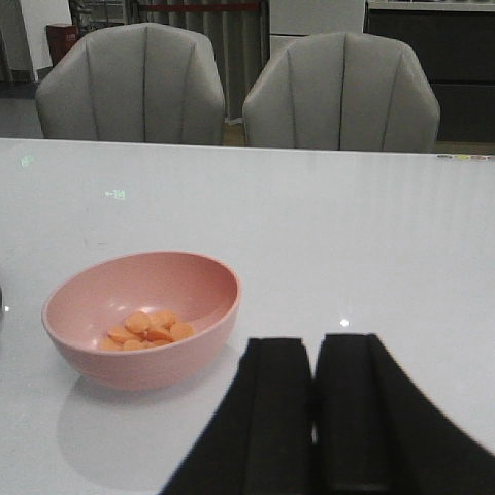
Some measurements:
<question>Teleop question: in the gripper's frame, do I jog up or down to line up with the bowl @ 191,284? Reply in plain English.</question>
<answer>It's down in the gripper's frame.</answer>
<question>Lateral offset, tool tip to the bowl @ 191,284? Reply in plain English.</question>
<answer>Estimate: 9.6cm left.</answer>
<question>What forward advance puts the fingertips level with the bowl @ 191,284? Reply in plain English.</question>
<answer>28.2cm.</answer>
